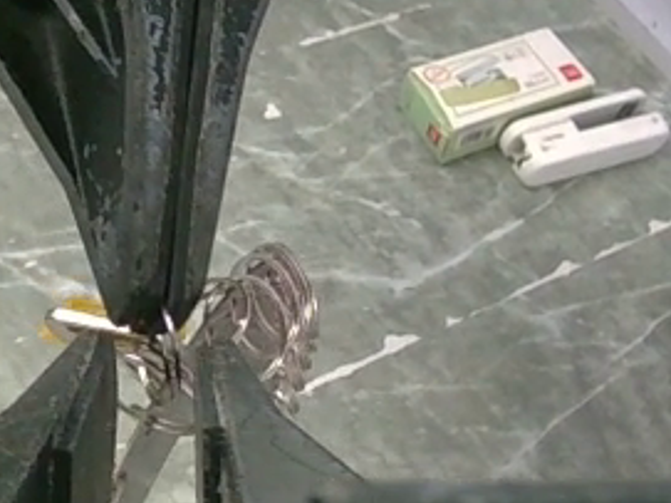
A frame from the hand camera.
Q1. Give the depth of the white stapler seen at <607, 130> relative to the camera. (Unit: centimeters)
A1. around 61.4 cm

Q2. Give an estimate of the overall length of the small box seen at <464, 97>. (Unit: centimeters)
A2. around 11.6 cm

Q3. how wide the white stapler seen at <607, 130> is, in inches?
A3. around 1.7 in

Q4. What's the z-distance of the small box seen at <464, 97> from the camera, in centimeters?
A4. around 61.0 cm

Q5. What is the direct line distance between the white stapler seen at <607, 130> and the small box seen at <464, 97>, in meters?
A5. around 0.095 m

